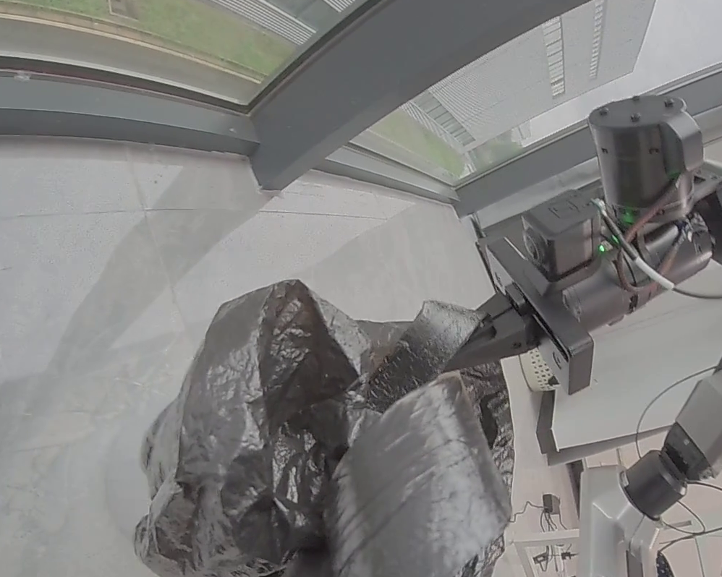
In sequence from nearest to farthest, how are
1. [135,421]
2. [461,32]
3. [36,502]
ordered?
[36,502] < [135,421] < [461,32]

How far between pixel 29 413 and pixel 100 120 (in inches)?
14.79

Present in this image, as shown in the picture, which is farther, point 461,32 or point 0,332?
point 461,32

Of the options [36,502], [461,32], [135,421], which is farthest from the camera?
[461,32]

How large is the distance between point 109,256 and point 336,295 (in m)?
0.449

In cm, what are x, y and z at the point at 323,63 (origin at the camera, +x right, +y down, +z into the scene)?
(-5.8, -37.5, 57.7)

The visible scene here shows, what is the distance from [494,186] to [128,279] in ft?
5.931

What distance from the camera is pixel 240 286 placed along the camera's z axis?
0.548m

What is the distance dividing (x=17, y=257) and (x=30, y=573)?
317 mm

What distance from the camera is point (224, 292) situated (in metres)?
0.516

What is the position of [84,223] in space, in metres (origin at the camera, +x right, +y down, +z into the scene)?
(-0.325, -0.087, 0.377)

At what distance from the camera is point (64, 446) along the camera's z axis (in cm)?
28.2

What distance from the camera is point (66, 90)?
0.376m

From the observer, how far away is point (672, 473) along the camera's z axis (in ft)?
1.200

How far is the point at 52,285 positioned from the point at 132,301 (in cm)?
9.5

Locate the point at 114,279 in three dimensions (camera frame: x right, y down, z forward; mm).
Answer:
(-288, -17, 389)

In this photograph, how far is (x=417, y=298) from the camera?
43.00 inches

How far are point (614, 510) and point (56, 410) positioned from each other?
2.172 ft

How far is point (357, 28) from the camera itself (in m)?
0.547

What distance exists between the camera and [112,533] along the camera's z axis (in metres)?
0.280

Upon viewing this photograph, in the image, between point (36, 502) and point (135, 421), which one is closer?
point (36, 502)

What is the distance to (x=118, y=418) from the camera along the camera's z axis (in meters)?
0.338
